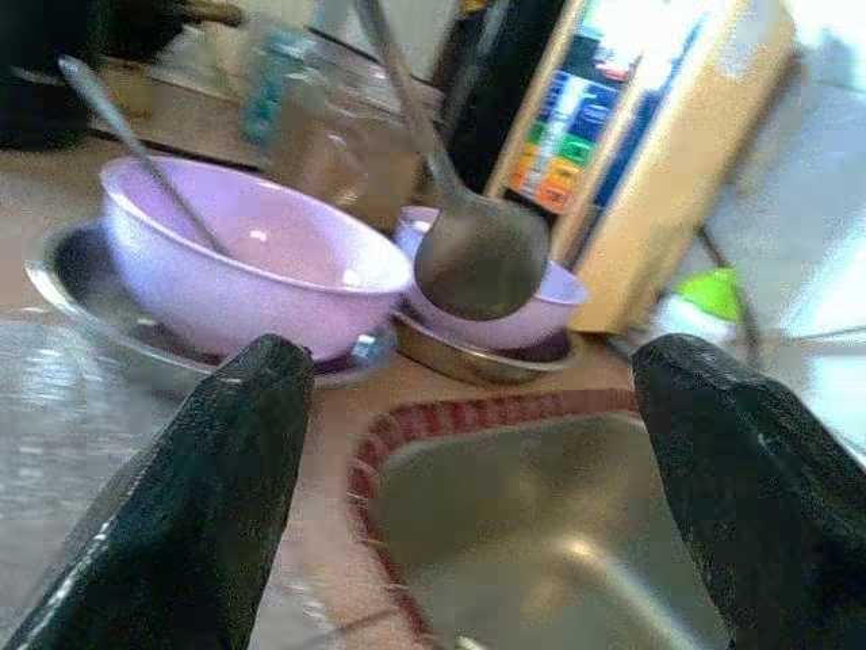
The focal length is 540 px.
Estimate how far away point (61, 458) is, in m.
0.18
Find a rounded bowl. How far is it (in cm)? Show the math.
Pixel: (211, 294)
Endpoints: (105, 218), (383, 320)
Span in the image = √((383 - 105)² + (320 - 218)²) = 296 px
Physical span ≈ 12.3 cm
Distance = focal length · physical span / span in the image = 540 · 12.3 / 296 = 22.4 cm
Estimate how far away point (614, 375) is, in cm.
45.4
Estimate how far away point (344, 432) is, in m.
0.25
